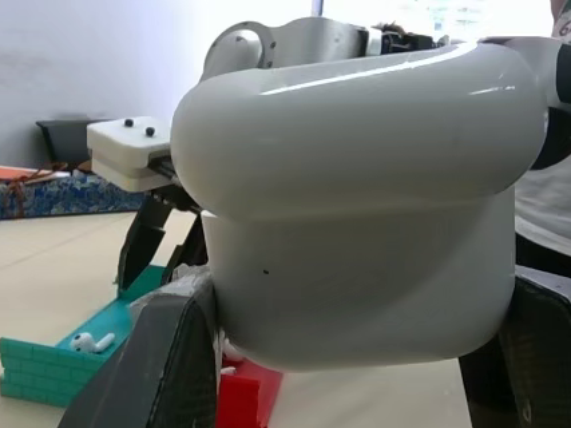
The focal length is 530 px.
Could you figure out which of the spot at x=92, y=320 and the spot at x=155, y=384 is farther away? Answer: the spot at x=92, y=320
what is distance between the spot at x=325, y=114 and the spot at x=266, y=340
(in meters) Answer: around 0.040 meters
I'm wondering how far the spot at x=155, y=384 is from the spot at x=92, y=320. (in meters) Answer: around 0.348 meters
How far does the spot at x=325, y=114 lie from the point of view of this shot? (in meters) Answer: around 0.070 meters
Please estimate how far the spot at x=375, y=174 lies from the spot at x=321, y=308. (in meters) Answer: around 0.026 meters
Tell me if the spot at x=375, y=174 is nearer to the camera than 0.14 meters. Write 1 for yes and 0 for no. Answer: 1
